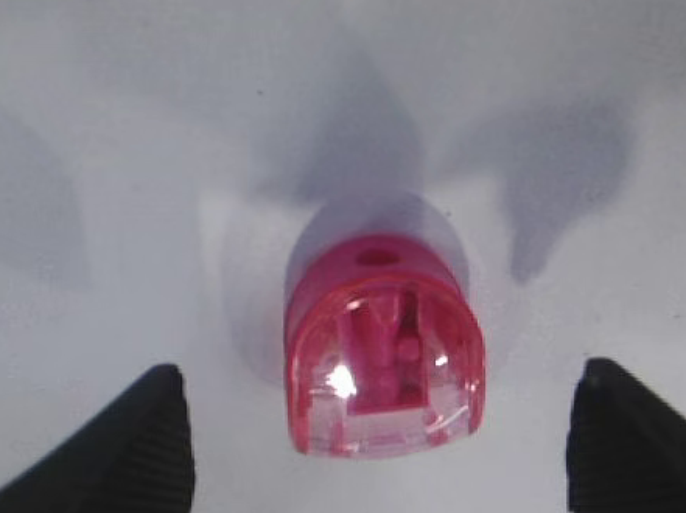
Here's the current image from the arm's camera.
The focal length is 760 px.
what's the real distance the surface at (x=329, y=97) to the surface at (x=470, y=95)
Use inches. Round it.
approx 1 in
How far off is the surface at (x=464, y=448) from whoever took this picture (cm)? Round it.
Estimated at 16 cm.
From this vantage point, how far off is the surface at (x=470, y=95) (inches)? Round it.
The depth is 5 in.
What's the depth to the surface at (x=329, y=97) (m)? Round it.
It's about 0.13 m away.
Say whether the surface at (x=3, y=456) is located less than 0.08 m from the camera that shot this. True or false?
false
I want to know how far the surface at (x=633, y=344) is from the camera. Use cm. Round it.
16 cm or so.
